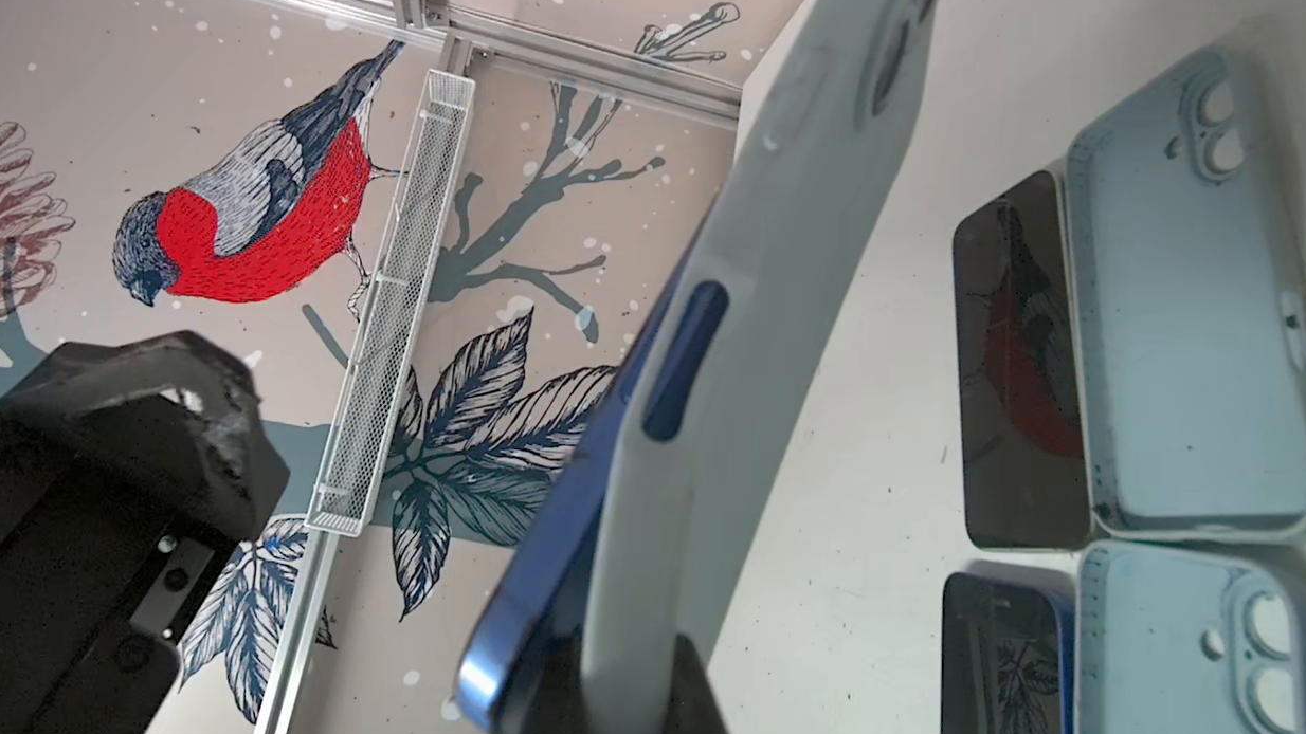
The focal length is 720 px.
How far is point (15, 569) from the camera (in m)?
0.17
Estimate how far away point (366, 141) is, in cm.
84.7
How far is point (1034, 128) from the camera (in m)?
0.34
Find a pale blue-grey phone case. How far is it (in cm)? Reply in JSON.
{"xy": [1207, 403], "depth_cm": 22.8}
